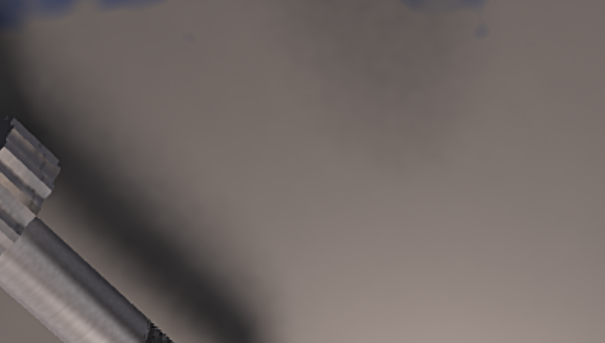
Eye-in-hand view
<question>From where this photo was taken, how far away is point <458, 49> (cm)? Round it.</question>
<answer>~12cm</answer>
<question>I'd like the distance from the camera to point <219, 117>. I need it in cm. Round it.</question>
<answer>~12cm</answer>
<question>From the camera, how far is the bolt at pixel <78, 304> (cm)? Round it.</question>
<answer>~11cm</answer>
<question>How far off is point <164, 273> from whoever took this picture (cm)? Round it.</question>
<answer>~13cm</answer>
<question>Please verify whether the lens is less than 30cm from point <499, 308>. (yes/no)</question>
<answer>Yes</answer>
